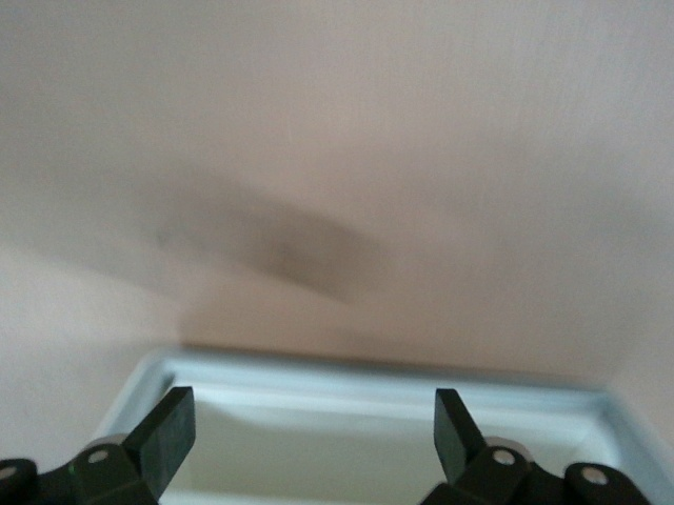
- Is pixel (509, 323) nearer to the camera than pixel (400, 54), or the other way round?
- Pixel (400, 54)
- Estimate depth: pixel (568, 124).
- 16.9 centimetres
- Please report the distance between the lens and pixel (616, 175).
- 17.9 centimetres
